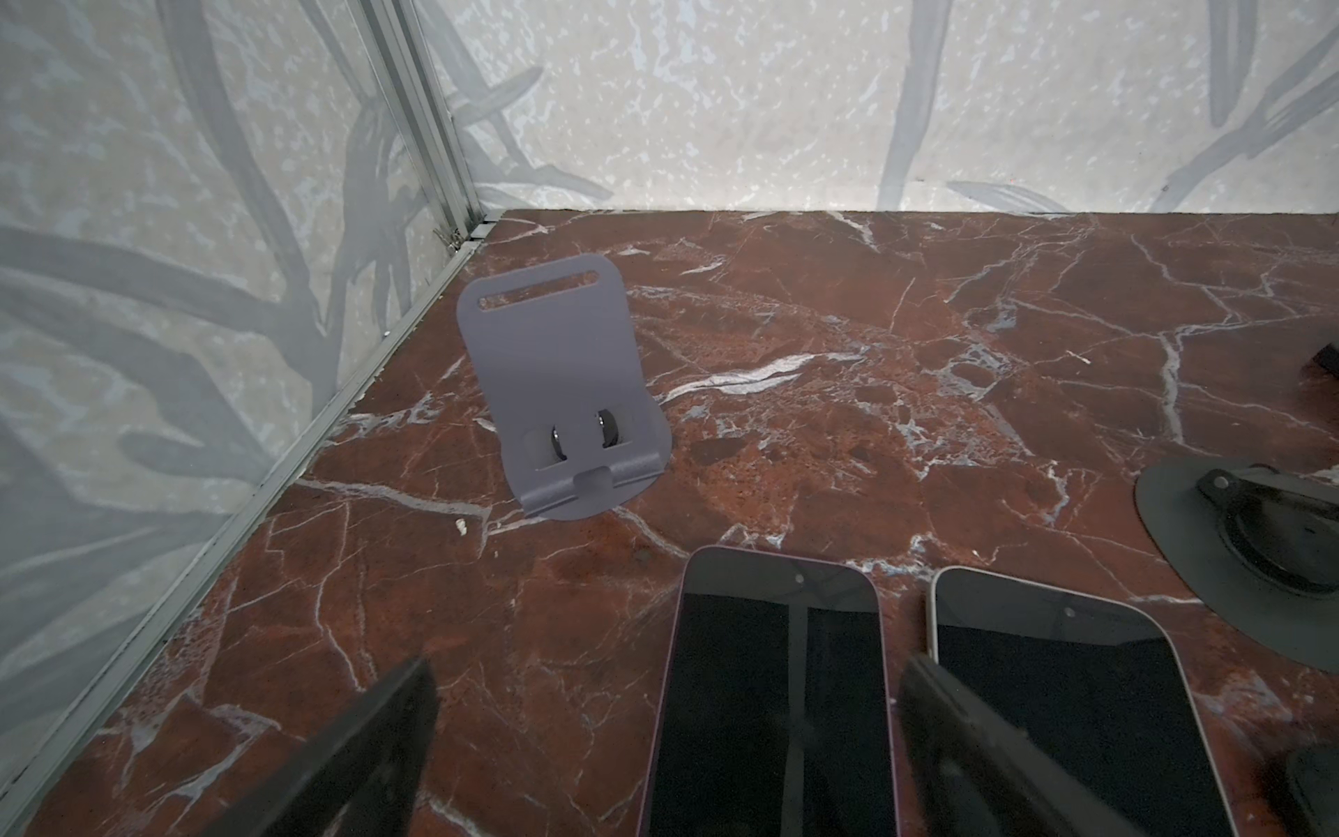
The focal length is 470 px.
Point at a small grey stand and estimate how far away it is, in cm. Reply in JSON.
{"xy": [579, 420], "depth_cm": 18.4}
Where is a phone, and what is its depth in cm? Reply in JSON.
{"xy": [774, 745], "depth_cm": 14.5}
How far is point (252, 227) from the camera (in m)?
0.288
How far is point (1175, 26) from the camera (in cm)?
30.4
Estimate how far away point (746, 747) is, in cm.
14.5
